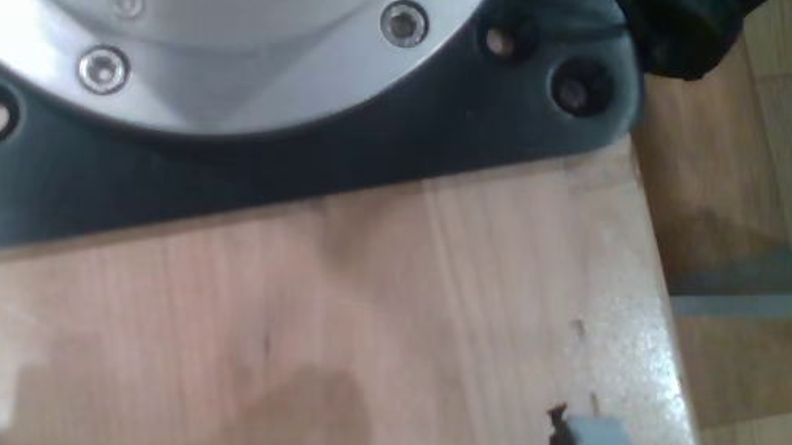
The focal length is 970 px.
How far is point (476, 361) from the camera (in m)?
0.185
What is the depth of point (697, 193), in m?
1.010
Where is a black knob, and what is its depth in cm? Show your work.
Pixel: (678, 21)
Endpoints: (638, 26), (738, 6)
Apparent size = sqrt((738 - 638)^2 + (26 - 6)^2) = 102 px
Physical size: about 2.0 cm
Distance from the camera = focal length * physical size / apparent size = 970 * 2.0 / 102 = 19.0 cm
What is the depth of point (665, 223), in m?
1.002
